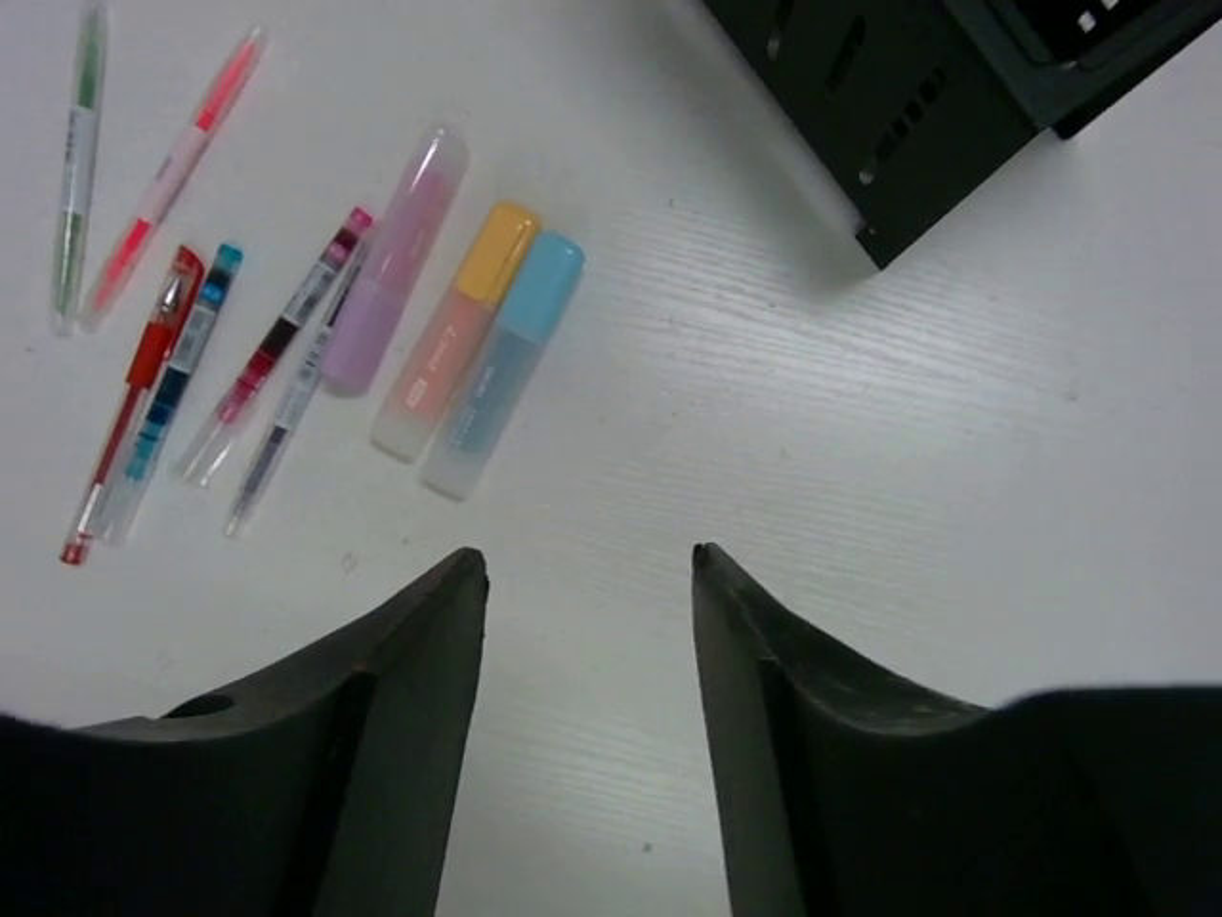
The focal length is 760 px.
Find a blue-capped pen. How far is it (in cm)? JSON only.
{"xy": [125, 497], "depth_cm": 33.2}
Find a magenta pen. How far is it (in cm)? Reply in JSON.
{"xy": [409, 228], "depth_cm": 32.8}
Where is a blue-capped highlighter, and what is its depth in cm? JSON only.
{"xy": [548, 276], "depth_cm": 31.7}
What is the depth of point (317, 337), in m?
0.330
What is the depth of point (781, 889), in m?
0.070
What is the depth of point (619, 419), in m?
0.328
